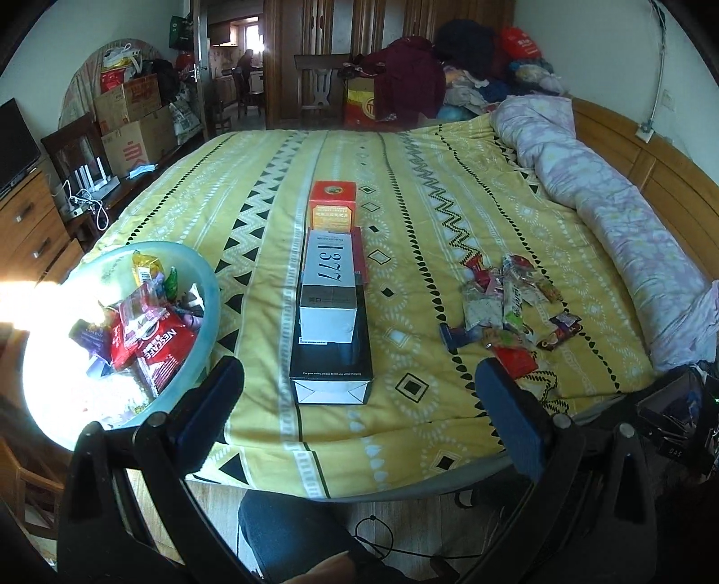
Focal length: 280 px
1. For this image, determine the depth of the point at (x=483, y=82).
About 47.9 inches
2. which is deeper the point at (x=184, y=205) or the point at (x=400, y=86)
The point at (x=400, y=86)
3. In terms of distance to the camera, which is greater: the point at (x=383, y=482) or the point at (x=327, y=195)?
The point at (x=327, y=195)
4. Does the point at (x=238, y=313) sit beyond the 30 inches mark from the camera?
No
5. Can you tell how far the point at (x=501, y=450) is from the camera?
About 11.7 inches
6. Estimate how far the point at (x=400, y=86) lies from the point at (x=327, y=195) in the physical scene.
About 56.3 inches
7. Determine the distance from the point at (x=501, y=450) to the point at (x=383, y=482).
About 6.7 inches
